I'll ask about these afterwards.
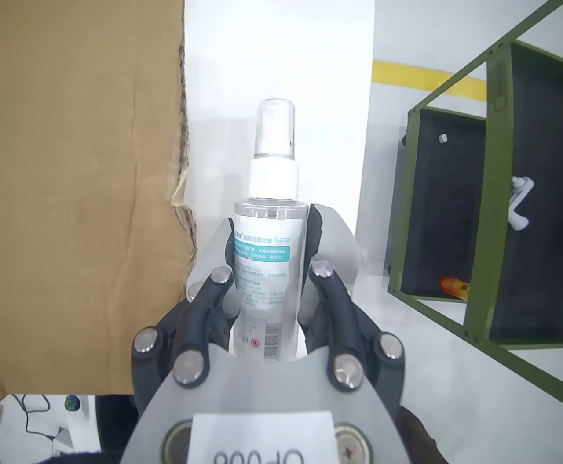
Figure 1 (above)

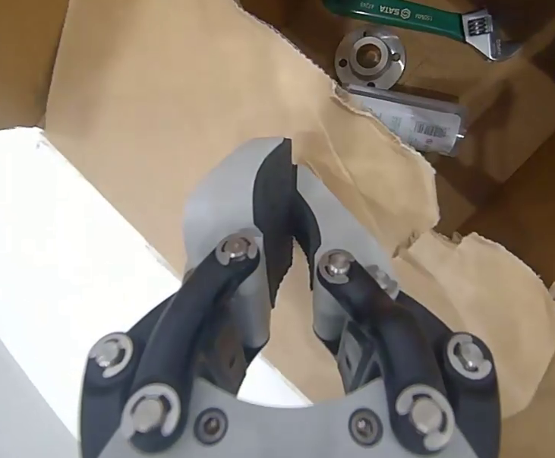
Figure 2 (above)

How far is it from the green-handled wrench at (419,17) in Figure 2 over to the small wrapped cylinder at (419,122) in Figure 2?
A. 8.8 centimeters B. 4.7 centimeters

A.

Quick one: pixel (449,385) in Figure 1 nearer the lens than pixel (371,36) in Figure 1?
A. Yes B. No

B.

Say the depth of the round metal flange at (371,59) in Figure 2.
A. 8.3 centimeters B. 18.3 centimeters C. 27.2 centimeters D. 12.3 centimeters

C.

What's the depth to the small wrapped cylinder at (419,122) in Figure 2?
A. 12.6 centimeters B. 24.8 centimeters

B.

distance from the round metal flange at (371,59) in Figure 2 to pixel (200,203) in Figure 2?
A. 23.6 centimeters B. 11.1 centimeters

A.

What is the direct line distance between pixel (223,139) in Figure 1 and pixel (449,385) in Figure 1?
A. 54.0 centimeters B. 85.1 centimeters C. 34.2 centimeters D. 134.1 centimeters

D.

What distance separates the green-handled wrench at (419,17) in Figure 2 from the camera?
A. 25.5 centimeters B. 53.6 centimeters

A.

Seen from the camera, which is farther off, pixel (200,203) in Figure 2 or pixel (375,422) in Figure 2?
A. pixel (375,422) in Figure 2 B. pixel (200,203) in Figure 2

B.

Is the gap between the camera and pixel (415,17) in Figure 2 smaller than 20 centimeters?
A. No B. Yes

A.

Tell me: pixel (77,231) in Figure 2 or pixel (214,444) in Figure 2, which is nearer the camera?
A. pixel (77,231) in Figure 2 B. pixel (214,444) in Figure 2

B.

